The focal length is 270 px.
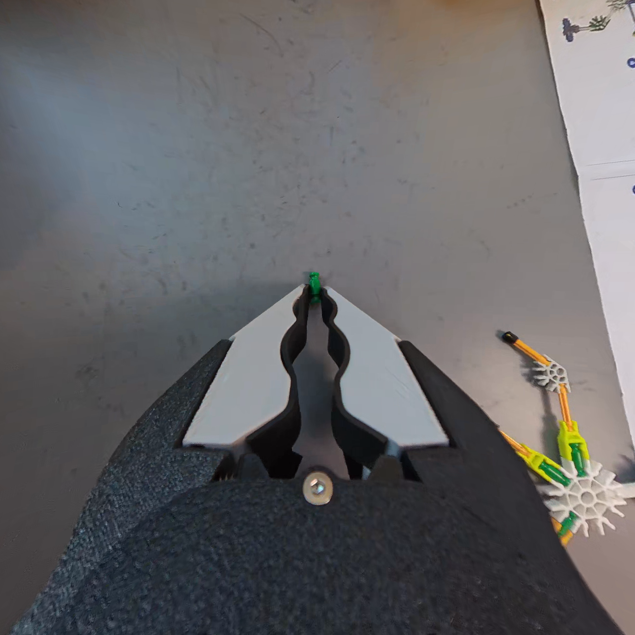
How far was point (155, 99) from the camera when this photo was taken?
164 millimetres

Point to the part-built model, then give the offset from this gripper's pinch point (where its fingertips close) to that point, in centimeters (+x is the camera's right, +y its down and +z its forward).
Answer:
[567, 464], offset (13.2, 9.2, -1.2)

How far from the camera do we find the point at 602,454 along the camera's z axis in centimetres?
14.8

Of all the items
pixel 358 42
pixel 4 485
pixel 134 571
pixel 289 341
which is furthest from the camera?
pixel 358 42

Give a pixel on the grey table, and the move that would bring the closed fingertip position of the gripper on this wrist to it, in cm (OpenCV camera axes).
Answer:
(240,137), offset (-4.7, -9.5, 1.0)

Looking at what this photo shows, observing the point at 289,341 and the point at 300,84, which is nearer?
the point at 289,341

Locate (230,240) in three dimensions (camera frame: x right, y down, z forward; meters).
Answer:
(-0.051, -0.046, 0.157)

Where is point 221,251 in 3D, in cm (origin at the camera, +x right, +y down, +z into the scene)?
(-5.6, -3.9, 15.6)

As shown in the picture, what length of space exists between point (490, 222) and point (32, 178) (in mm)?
274

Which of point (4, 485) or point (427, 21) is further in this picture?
point (427, 21)

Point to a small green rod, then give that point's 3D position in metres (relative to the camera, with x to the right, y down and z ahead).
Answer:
[313, 282], at (-0.002, -0.020, 0.149)

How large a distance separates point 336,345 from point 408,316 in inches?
2.69

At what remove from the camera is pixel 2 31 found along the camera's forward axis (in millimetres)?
166

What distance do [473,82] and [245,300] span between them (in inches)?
7.73

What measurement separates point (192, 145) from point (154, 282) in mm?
87

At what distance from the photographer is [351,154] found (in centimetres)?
16.2

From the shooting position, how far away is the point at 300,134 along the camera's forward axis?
0.16 m

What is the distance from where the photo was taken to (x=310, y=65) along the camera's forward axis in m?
0.17

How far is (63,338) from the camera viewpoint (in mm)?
151

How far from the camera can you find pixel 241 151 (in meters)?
0.16
